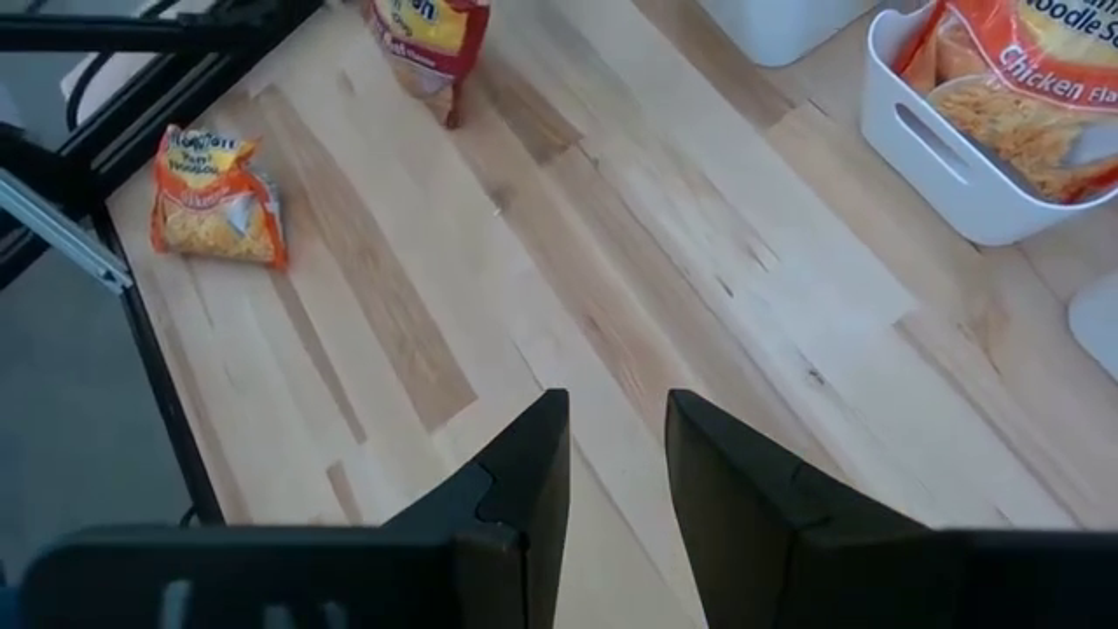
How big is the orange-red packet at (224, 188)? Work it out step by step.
Real size ≈ 9.7 cm
Opposite edges: (215, 255), (231, 139)
Size in the image = √((231 − 215)² + (255 − 139)²) = 117 px
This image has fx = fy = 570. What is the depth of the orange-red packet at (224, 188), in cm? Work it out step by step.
Distance from the camera = focal length × real size / size in the image = 570 × 9.7 / 117 = 47.3 cm
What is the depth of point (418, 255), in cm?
44.0
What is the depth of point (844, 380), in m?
0.335
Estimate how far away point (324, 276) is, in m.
0.462
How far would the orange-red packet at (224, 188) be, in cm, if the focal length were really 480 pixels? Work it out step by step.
Distance from the camera = focal length × real size / size in the image = 480 × 9.7 / 117 = 39.8 cm
